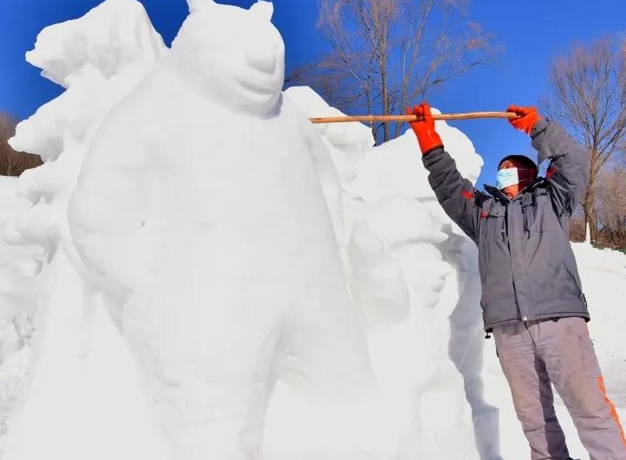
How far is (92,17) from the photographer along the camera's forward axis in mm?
2392

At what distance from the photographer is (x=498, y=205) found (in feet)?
8.55

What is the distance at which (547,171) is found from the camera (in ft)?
8.48

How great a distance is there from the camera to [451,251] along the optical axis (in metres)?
3.08

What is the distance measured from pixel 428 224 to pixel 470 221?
7.6 inches

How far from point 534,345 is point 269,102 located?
1337mm

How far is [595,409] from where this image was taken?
225cm

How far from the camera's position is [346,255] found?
235 cm

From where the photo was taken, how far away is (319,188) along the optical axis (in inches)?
85.8

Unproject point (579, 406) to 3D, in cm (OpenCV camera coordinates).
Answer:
(95, 63, 228)

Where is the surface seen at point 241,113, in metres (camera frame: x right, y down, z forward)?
(-0.22, -0.35, 1.97)

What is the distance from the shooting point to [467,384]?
3.05 metres

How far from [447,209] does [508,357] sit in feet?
2.16

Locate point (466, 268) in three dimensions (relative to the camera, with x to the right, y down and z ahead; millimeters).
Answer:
(744, 184, 3105)

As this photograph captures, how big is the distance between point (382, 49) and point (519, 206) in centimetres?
1104

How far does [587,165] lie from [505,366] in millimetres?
859

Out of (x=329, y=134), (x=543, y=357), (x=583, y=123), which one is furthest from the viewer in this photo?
(x=583, y=123)

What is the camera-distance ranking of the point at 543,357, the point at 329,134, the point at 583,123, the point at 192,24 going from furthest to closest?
the point at 583,123, the point at 329,134, the point at 543,357, the point at 192,24

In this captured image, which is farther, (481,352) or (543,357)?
(481,352)

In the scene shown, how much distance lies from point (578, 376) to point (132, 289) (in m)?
1.56

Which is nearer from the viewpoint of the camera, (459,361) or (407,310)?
(407,310)

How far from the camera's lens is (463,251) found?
10.2 feet

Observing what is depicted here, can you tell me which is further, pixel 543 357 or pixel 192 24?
pixel 543 357
